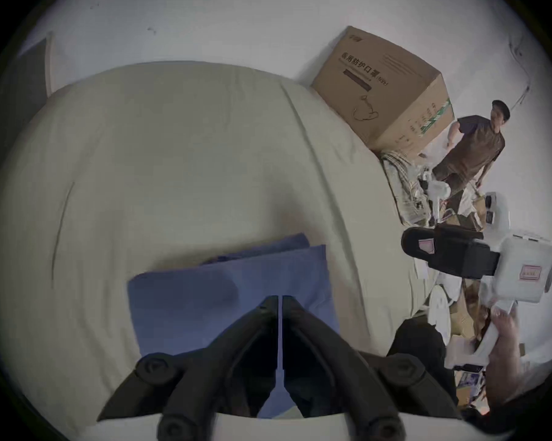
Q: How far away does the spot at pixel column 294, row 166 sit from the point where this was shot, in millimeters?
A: Around 349 mm
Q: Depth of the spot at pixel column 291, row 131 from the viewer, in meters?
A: Around 0.423 m
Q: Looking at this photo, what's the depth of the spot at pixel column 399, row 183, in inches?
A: Around 21.8 in
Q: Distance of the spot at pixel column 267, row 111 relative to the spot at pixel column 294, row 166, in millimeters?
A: Around 224 mm
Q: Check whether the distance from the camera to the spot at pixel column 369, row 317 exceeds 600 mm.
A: No
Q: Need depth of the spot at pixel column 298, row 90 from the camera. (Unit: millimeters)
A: Around 673 mm
